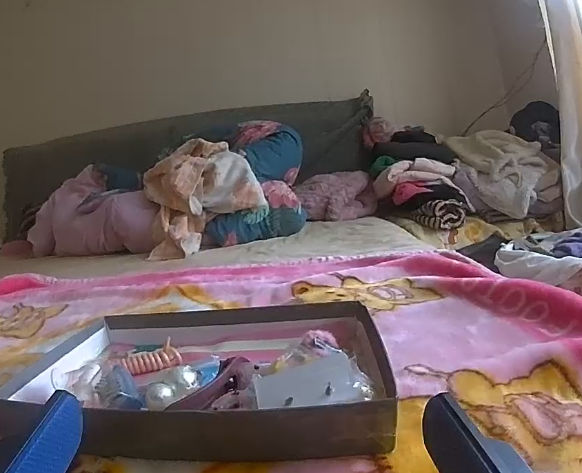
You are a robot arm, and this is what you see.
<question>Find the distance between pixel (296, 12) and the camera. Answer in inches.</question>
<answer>89.1</answer>
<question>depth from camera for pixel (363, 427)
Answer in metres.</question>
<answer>0.231</answer>
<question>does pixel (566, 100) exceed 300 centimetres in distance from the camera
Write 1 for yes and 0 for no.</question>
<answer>0</answer>
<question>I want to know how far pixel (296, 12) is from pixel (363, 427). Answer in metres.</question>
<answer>2.492</answer>
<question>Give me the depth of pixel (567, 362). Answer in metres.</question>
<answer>0.303</answer>
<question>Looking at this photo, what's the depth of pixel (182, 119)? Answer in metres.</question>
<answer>2.205</answer>
